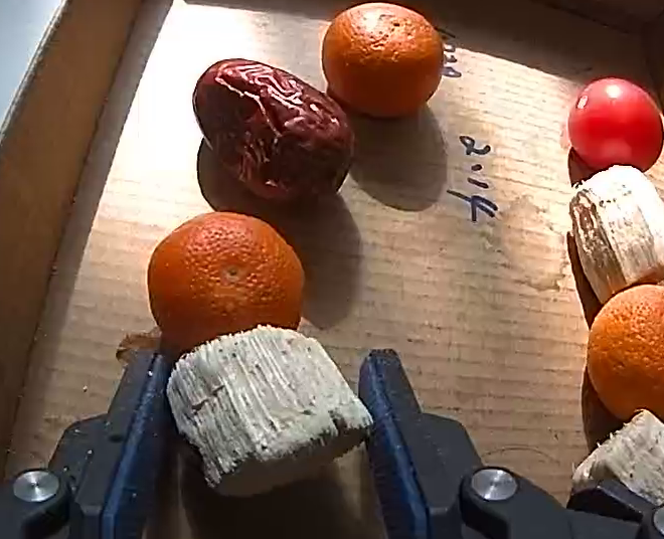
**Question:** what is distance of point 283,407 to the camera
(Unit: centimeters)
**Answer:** 10.2 cm.

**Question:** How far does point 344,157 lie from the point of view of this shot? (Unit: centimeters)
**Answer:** 14.1 cm.

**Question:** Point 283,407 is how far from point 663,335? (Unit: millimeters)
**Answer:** 90 mm.

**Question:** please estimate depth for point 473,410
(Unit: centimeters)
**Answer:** 14.2 cm.

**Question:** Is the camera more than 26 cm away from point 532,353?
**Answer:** No.

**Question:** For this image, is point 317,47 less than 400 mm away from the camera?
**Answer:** Yes.

